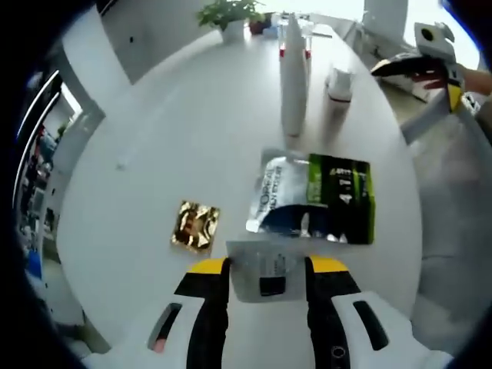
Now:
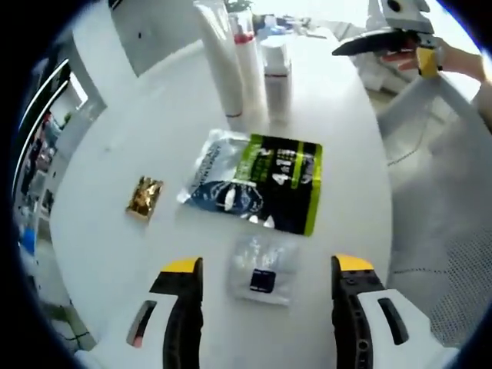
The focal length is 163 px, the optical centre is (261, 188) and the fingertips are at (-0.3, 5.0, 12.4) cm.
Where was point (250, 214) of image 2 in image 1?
[325, 234]
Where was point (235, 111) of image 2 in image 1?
[297, 132]
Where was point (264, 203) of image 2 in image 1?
[336, 222]
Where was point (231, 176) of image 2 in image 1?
[302, 199]
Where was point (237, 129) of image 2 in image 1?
[292, 148]
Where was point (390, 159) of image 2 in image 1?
[417, 173]
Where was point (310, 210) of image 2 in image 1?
[371, 223]
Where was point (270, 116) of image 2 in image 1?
[324, 135]
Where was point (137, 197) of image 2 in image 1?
[185, 227]
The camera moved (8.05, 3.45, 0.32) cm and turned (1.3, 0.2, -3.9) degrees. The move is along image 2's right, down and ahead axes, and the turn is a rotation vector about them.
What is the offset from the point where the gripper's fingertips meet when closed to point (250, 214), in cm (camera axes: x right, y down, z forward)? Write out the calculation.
Match in image 1: (325, 234)
Lens distortion: too large to triangulate
Depth ≈ 16.4 cm
Right of the camera = (x - centre x) × depth / focal length = (250 - 261) × 16.4 / 163 = -1.1 cm
Down from the camera = (y - centre y) × depth / focal length = (214 - 188) × 16.4 / 163 = 2.6 cm
From the fingertips = (right, down, depth) - fingertips = (-1.1, 2.6, 16.4) - (-0.3, 5.0, 12.4) = (-0.8, -2.4, 4.0) cm
Between the fingers? no
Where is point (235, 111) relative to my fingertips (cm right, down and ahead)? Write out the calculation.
Match in image 1: (297, 132)
Lens distortion: too large to triangulate
Depth ≈ 18.8 cm
Right of the camera ≈ -3.2 cm
Down from the camera ≈ -9.7 cm
From the fingertips = (right, down, depth) - fingertips = (-3.2, -9.7, 18.8) - (-0.3, 5.0, 12.4) = (-2.9, -14.7, 6.4) cm
Between the fingers? no
